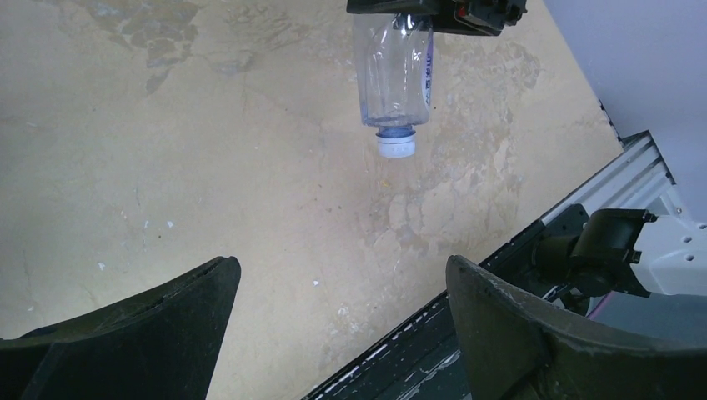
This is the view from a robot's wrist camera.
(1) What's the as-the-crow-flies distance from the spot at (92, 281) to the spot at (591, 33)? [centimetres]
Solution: 73.9
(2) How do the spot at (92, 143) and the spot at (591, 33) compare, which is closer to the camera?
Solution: spot at (92, 143)
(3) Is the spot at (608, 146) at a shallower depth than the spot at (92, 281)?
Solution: no
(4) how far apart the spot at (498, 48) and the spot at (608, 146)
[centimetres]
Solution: 23.5
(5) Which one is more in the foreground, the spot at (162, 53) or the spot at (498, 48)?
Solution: spot at (162, 53)
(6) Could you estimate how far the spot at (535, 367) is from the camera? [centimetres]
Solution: 7.5
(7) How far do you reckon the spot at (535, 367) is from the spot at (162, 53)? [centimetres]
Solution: 44.3
